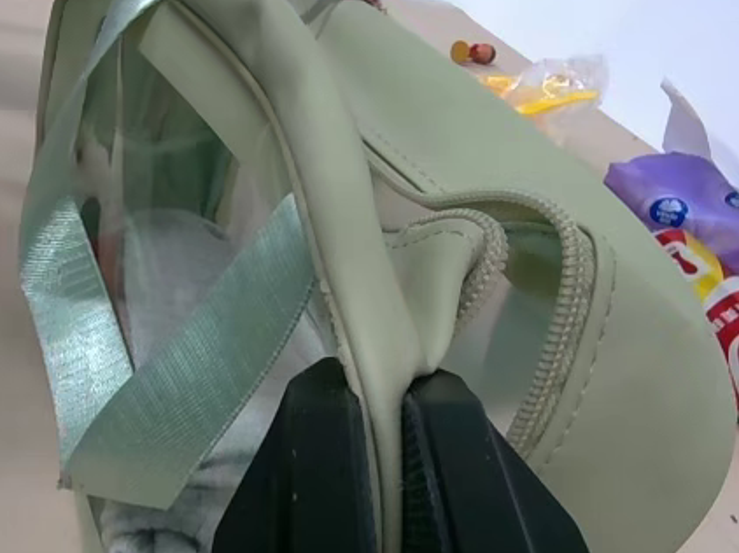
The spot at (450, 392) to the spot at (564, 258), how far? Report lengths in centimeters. It comes to 3.0 cm.
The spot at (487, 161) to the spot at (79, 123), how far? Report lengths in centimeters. It comes to 12.5 cm.
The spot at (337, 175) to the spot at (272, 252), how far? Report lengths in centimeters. It comes to 1.6 cm.
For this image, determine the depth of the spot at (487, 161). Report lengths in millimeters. The camera is 124 mm from the spot at (487, 161).
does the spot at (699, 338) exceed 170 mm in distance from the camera no
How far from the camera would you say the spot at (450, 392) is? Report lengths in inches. 3.2 in from the camera.
